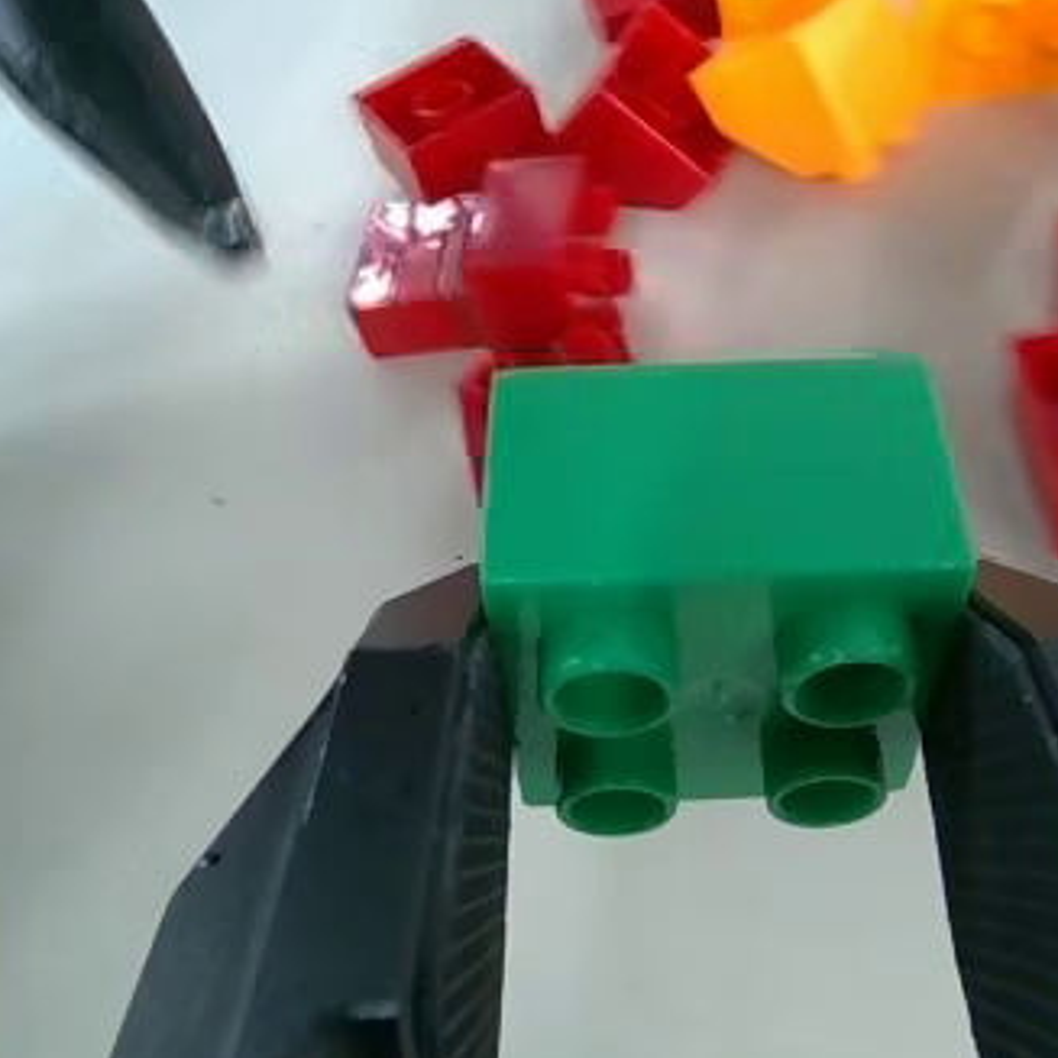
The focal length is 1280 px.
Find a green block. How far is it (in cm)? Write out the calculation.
Pixel: (726, 545)
Opposite edges: (488, 605), (973, 586)
Apparent size = √((973 − 488)² + (605 − 586)²) = 485 px
Actual size ≈ 3.2 cm
Distance from the camera = focal length × actual size ÷ apparent size = 1280 × 3.2 ÷ 485 = 8.4 cm
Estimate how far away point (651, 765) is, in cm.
10.0
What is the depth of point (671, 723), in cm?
9.7
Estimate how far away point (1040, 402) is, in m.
0.192
